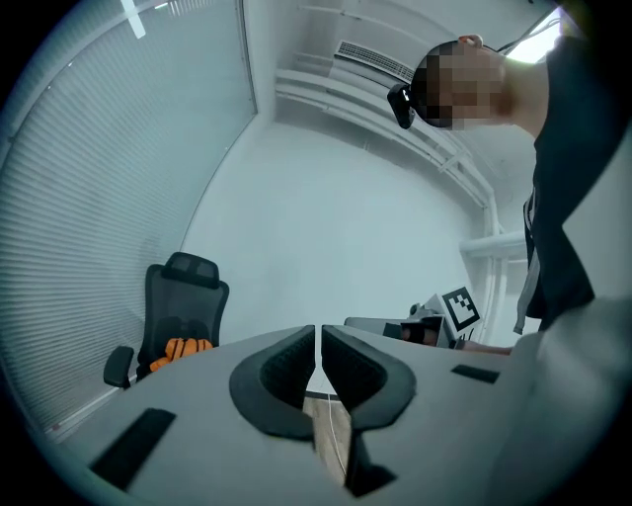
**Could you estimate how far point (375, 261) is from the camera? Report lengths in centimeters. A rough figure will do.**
Around 125 cm

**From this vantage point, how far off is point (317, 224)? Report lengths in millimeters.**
Around 1201 mm

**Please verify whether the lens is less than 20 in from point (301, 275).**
No

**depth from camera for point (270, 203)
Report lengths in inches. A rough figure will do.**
Around 46 in

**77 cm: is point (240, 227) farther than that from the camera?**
Yes

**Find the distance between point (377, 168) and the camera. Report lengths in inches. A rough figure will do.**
Around 58 in

